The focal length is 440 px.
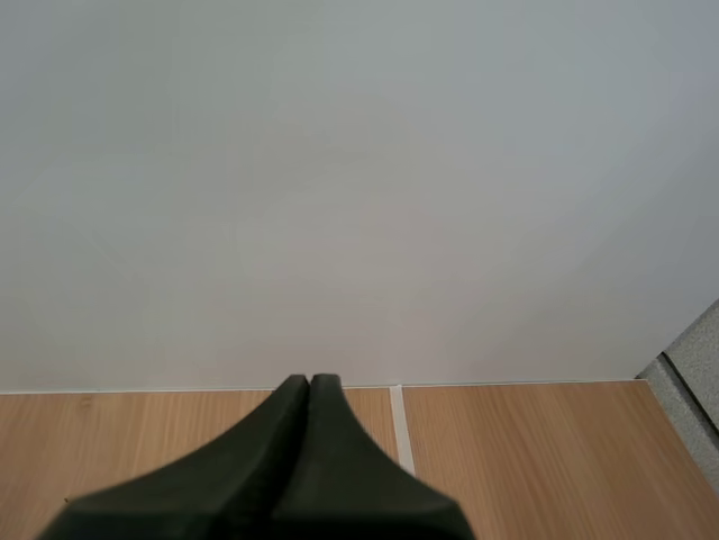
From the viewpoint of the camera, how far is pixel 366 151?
234mm

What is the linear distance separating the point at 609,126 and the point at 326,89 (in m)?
0.154

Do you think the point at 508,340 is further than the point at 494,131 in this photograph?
Yes

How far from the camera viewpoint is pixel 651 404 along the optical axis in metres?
0.437

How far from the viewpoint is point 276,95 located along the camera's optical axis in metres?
0.208

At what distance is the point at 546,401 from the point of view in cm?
42.8

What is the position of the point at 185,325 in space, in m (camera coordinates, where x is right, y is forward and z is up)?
(-0.135, 0.332, -0.039)

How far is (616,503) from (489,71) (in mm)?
366

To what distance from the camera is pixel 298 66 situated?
199 mm

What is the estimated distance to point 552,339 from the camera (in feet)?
1.269

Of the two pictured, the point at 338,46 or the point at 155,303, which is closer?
the point at 338,46

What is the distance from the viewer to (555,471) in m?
0.379

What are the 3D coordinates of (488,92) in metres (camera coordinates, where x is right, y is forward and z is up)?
(0.063, 0.216, 0.091)

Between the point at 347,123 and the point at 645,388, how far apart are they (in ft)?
1.398

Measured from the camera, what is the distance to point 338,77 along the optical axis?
0.671 ft

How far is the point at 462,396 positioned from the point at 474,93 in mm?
296

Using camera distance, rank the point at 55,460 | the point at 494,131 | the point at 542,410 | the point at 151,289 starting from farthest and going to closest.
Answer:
the point at 542,410, the point at 55,460, the point at 151,289, the point at 494,131

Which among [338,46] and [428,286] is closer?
[338,46]

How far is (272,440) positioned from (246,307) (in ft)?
0.842

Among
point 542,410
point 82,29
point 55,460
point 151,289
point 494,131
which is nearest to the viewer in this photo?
point 82,29

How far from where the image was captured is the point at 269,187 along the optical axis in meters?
0.247

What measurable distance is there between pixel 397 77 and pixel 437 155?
0.166 ft

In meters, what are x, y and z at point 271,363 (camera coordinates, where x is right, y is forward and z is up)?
(-0.079, 0.379, -0.078)
